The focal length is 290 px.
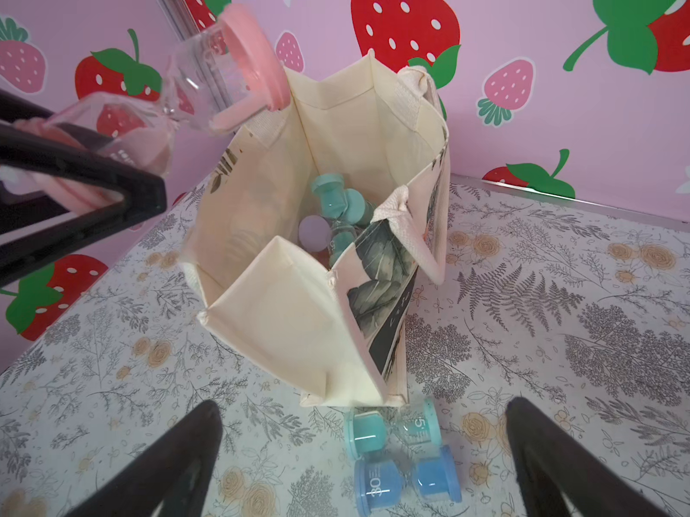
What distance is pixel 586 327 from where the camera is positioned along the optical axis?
0.34 meters

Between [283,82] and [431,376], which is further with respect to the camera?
[431,376]

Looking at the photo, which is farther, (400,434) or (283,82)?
(400,434)

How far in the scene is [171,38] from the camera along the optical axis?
63.2 cm

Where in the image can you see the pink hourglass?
(203,89)

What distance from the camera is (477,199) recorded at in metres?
0.49

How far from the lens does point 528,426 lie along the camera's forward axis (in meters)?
0.08

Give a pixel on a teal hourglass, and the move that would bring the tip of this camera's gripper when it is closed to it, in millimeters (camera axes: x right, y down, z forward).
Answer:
(389,431), offset (46, 138, 240)

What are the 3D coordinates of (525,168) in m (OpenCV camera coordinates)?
(0.310, -0.145, 0.478)

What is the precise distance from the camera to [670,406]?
285mm

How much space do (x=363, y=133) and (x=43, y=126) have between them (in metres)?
0.29

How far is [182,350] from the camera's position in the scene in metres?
0.46

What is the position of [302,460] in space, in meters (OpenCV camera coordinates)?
(-0.048, 0.218, 0.342)

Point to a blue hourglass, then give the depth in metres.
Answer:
[404, 481], 0.308 metres

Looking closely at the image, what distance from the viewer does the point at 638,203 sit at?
42.1 cm

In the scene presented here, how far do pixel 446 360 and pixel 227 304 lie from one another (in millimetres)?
287

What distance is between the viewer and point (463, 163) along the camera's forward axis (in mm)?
536

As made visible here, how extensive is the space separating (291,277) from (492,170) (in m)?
0.46

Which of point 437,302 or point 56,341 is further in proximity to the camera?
point 56,341

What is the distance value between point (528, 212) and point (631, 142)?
148 millimetres
